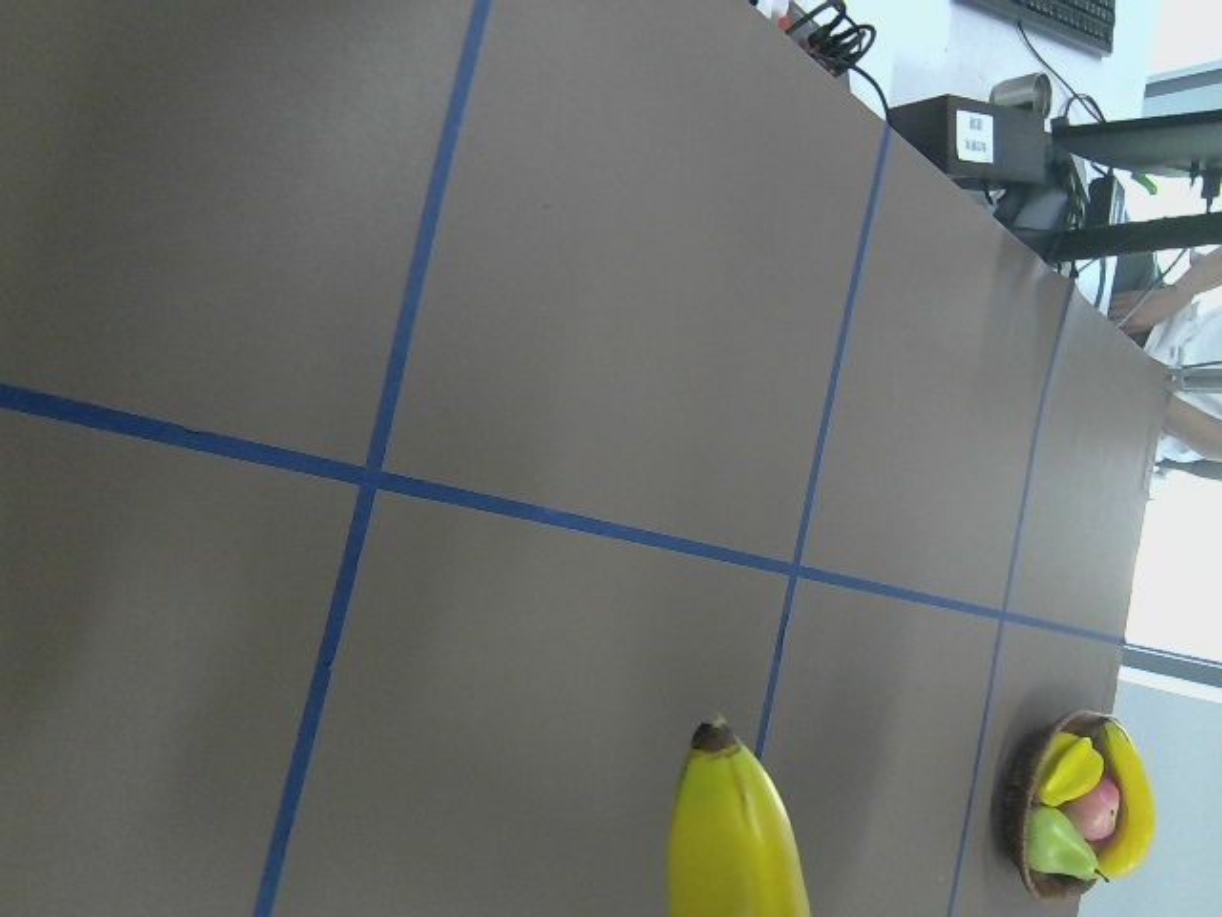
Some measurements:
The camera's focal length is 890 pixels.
distance camera to the starfruit - 40.4 inches
required jaw opening for the starfruit - 2.6 inches
